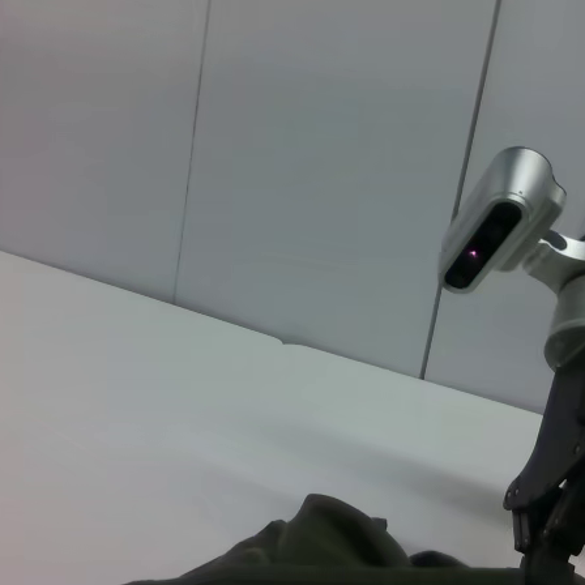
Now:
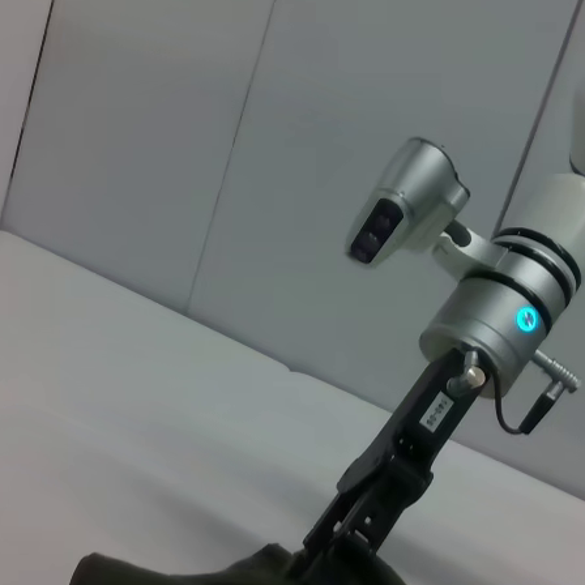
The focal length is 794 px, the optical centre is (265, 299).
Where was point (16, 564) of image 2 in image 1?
[31, 582]
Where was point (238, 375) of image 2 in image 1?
[232, 357]
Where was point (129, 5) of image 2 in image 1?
[71, 5]
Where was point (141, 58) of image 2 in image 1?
[91, 56]
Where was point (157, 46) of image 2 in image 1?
[104, 41]
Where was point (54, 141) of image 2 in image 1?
[19, 152]
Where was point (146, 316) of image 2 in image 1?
[137, 312]
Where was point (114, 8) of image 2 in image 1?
[56, 10]
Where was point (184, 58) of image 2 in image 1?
[133, 49]
